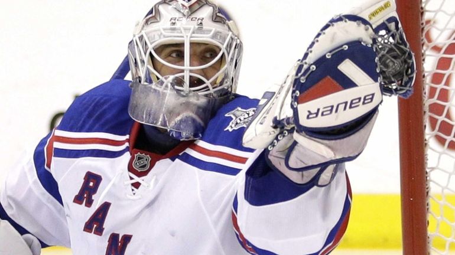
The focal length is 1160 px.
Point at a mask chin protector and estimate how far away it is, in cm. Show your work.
Pixel: (173, 107)
Endpoints: (130, 98), (211, 115)
Size in the image = √((211 − 130)² + (115 − 98)²) = 83 px
True size ≈ 18.2 cm
Depth = focal length × true size ÷ size in the image = 1160 × 18.2 ÷ 83 = 254.4 cm
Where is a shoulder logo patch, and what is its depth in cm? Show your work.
Pixel: (239, 118)
Endpoints: (224, 128), (255, 108)
Size in the image = √((255 − 224)² + (128 − 108)²) = 37 px
True size ≈ 7.9 cm
Depth = focal length × true size ÷ size in the image = 1160 × 7.9 ÷ 37 = 247.7 cm
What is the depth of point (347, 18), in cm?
198.3
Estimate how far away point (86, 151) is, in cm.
269.8
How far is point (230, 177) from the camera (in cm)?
242.7
